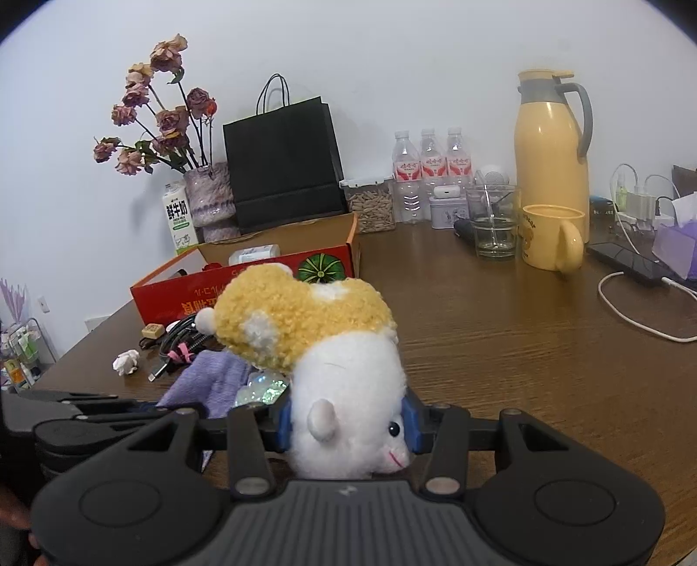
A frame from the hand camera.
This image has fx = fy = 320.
range to the yellow jug at (553, 147)	15 inches.
measured depth of the milk carton	30 inches.
pixel of the plush	(331, 375)
Euclidean distance the yellow mug at (550, 237) to pixel (364, 97)	22 inches.
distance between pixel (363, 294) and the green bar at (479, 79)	Green bar not visible.
